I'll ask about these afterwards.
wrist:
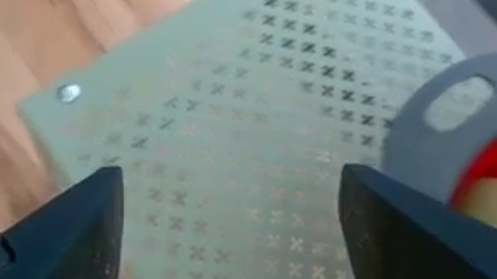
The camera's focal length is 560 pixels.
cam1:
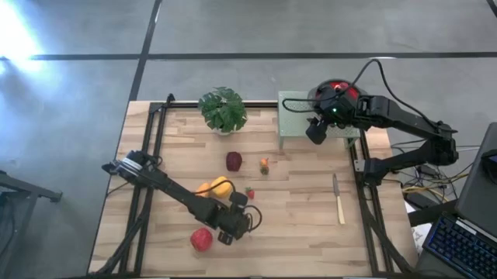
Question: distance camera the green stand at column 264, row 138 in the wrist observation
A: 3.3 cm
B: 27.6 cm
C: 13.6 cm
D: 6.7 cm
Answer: B

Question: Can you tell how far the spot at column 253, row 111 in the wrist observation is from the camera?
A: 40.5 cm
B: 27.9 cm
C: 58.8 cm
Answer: B

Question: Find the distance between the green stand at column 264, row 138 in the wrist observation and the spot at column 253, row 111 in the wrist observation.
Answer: 1.5 cm

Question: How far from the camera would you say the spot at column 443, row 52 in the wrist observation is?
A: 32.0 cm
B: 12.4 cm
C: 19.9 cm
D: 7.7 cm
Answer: A

